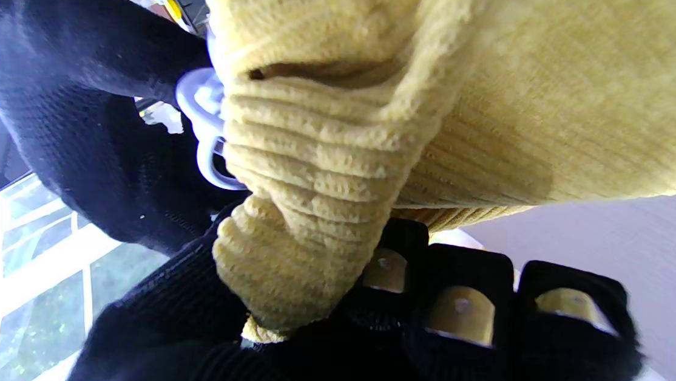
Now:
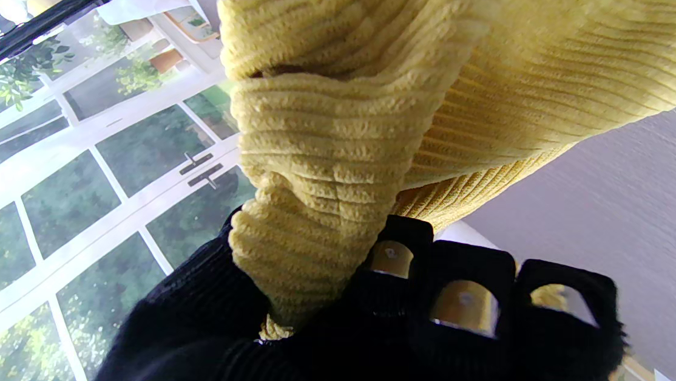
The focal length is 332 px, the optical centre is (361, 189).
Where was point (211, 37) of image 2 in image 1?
hidden
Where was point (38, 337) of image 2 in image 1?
out of view
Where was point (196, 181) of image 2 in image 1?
hidden
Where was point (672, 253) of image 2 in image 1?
out of view
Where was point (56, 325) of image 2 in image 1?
out of view
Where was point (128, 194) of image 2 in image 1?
hidden
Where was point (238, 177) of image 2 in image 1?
hidden
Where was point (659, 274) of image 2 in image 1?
out of view
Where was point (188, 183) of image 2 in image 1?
hidden
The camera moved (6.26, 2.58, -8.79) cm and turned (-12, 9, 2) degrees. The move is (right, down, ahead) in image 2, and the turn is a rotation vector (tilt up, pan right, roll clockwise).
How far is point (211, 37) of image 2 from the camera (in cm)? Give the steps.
Same point in image 1: hidden, so can't triangulate
Depth ~ 90.1 cm
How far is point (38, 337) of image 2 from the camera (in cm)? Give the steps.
Same point in image 1: out of view, so can't triangulate
Depth ~ 50.2 cm
